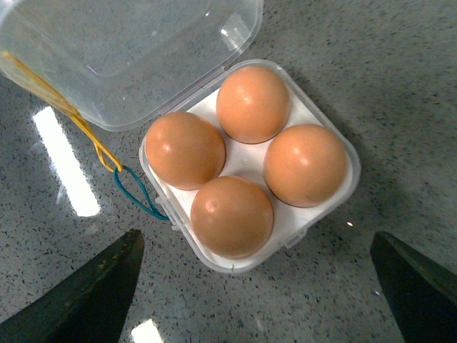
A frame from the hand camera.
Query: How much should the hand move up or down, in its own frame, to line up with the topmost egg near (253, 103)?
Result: 2.9 cm up
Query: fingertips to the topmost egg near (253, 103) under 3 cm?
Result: no
